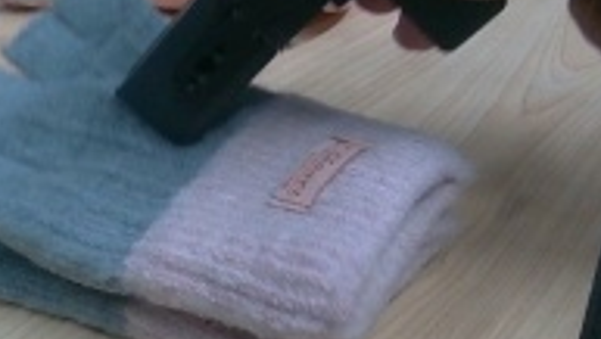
Which of these is closer to the viewer: the spot at pixel 272,41 or the spot at pixel 260,82?
(A) the spot at pixel 260,82 (B) the spot at pixel 272,41
(B) the spot at pixel 272,41
Ranking the spot at pixel 54,153 and the spot at pixel 225,290 by distance from the camera, which comes out farther?
(A) the spot at pixel 225,290 (B) the spot at pixel 54,153
(B) the spot at pixel 54,153
How far away does the spot at pixel 138,303 sit from the point where this was shot?
(A) 0.16 m (B) 0.08 m
(A) 0.16 m
